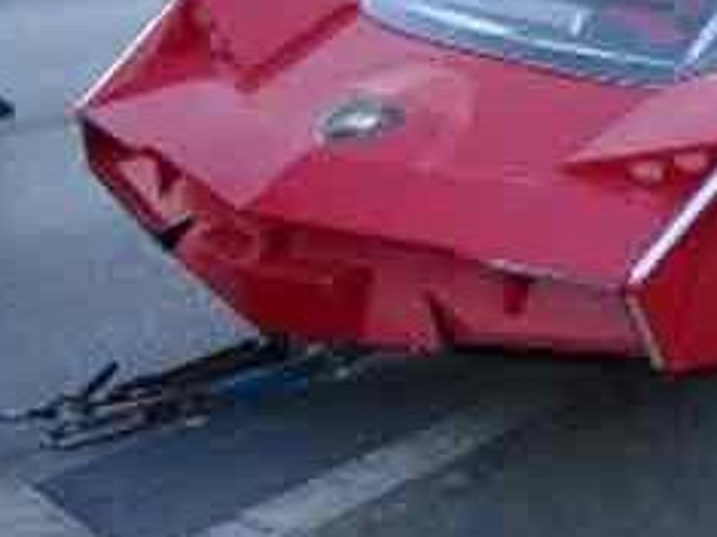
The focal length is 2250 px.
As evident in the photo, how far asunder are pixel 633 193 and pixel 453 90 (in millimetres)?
622

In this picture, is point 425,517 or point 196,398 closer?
point 425,517

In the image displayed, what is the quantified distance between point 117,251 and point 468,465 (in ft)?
10.1

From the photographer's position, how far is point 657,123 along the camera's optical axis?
5.03 m

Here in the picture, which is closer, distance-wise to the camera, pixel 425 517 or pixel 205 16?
pixel 425 517

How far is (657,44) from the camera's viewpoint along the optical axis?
5481mm

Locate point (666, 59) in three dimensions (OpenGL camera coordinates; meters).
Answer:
(0.74, 0.51, -5.41)

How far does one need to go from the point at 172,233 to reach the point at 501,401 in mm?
896

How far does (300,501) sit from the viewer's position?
15.7 feet

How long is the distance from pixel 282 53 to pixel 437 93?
0.54 metres

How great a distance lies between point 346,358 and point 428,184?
3.96 ft

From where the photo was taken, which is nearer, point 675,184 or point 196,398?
point 675,184

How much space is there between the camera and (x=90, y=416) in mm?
5835

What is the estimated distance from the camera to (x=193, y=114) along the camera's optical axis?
18.2 feet

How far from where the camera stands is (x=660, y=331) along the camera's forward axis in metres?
4.77

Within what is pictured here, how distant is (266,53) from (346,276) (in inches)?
31.0

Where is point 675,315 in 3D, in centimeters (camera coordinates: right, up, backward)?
(68, -10, -480)

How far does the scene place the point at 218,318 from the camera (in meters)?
7.14

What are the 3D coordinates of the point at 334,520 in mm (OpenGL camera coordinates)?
(-48, -518, -4696)

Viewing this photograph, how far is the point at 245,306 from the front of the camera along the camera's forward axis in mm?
5393

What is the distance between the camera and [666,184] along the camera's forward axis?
489 cm
